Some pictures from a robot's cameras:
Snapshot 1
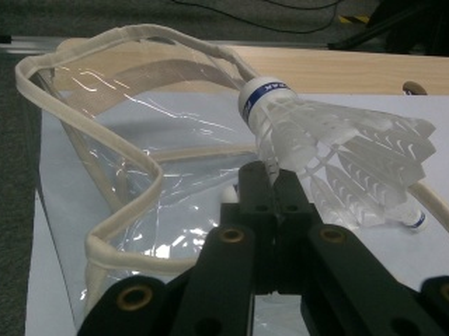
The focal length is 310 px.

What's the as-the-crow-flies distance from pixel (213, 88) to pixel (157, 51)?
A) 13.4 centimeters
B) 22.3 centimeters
A) 13.4 centimeters
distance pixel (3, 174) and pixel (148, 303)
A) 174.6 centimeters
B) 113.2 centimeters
B) 113.2 centimeters
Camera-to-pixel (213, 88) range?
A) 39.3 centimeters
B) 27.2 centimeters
A) 39.3 centimeters
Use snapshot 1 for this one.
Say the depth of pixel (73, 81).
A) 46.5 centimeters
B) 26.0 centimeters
B) 26.0 centimeters
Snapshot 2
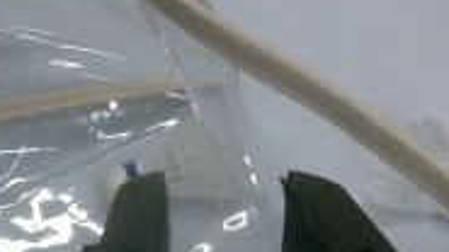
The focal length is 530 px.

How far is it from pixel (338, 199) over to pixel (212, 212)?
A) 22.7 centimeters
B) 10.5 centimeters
A) 22.7 centimeters
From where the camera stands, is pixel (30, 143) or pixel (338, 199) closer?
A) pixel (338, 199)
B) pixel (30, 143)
A) pixel (338, 199)
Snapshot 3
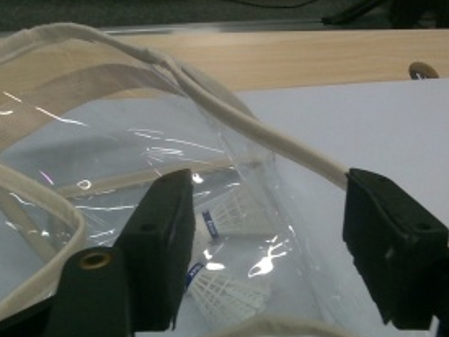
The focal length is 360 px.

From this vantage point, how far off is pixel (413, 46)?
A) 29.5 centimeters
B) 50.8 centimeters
B) 50.8 centimeters
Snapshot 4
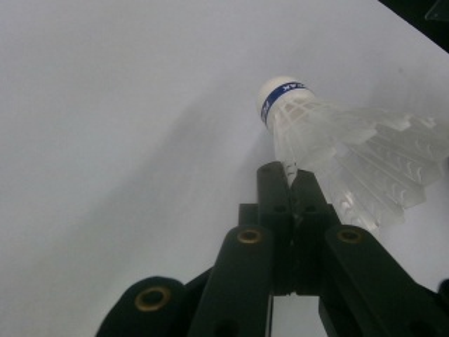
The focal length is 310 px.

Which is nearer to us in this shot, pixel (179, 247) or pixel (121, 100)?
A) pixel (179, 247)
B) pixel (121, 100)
A) pixel (179, 247)
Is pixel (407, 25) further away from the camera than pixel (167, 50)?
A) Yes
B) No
A) Yes
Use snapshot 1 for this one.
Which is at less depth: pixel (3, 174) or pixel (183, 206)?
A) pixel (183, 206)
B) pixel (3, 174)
A) pixel (183, 206)
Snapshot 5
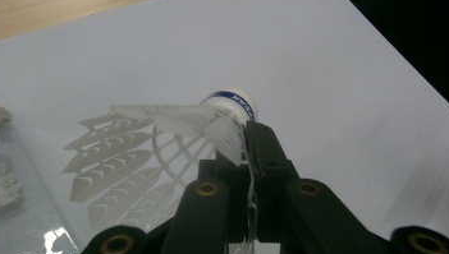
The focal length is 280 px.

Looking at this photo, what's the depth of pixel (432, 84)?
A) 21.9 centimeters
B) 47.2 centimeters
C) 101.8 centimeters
B) 47.2 centimeters
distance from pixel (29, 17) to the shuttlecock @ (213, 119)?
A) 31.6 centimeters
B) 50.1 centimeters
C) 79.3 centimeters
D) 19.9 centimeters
A) 31.6 centimeters
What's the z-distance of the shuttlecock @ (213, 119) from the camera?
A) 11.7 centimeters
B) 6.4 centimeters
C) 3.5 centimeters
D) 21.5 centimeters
A) 11.7 centimeters
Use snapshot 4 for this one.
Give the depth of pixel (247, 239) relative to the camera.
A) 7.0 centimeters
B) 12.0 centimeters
A) 7.0 centimeters
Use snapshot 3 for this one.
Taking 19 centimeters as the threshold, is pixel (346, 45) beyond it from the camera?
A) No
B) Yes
B) Yes
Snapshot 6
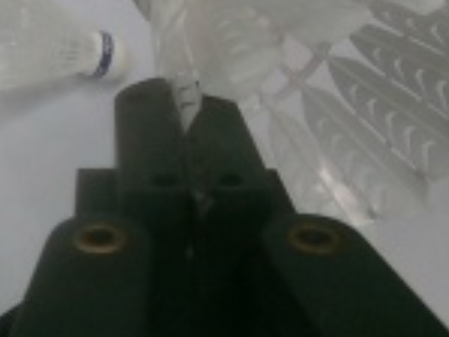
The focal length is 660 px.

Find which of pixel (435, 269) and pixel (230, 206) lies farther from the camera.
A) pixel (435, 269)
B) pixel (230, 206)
A) pixel (435, 269)
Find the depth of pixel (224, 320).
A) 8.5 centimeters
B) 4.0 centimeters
A) 8.5 centimeters
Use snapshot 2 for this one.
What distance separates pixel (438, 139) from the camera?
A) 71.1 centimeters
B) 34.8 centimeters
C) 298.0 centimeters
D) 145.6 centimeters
B) 34.8 centimeters
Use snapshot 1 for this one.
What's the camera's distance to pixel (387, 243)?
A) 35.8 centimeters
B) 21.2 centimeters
A) 35.8 centimeters
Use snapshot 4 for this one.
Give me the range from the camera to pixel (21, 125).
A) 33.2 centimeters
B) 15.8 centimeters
B) 15.8 centimeters
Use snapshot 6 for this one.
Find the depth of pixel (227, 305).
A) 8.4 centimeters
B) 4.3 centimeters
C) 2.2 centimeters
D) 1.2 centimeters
A) 8.4 centimeters
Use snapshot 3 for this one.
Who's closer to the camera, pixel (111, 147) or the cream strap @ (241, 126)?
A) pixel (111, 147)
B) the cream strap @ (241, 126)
B) the cream strap @ (241, 126)
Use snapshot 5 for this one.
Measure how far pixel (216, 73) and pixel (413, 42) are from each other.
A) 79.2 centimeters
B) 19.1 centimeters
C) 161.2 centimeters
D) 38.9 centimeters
D) 38.9 centimeters
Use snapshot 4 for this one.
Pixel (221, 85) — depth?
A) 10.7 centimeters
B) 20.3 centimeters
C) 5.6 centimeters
B) 20.3 centimeters
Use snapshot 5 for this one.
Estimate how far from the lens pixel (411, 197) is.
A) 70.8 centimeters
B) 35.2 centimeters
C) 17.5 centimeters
B) 35.2 centimeters
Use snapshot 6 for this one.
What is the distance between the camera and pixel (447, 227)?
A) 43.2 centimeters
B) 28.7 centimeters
A) 43.2 centimeters
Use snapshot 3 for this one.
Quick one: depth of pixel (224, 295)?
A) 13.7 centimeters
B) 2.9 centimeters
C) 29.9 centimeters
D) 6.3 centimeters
C) 29.9 centimeters
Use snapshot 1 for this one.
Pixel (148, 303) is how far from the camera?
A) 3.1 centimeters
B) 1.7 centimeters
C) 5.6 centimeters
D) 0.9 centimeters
C) 5.6 centimeters
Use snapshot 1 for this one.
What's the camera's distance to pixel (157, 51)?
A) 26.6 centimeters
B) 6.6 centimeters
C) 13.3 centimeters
A) 26.6 centimeters
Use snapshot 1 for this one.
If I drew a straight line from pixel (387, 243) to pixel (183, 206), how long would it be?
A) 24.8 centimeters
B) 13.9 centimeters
A) 24.8 centimeters
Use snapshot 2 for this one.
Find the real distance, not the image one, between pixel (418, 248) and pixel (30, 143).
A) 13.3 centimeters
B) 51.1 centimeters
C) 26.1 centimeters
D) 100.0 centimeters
C) 26.1 centimeters
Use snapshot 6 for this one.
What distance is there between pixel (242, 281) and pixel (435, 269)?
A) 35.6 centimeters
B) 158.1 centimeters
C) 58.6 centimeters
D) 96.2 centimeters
A) 35.6 centimeters
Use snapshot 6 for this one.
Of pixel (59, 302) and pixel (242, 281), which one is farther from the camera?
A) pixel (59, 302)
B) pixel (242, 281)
B) pixel (242, 281)
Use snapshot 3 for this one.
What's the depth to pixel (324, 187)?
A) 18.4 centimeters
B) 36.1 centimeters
B) 36.1 centimeters
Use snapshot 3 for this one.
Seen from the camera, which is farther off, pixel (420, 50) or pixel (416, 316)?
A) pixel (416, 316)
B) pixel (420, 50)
B) pixel (420, 50)
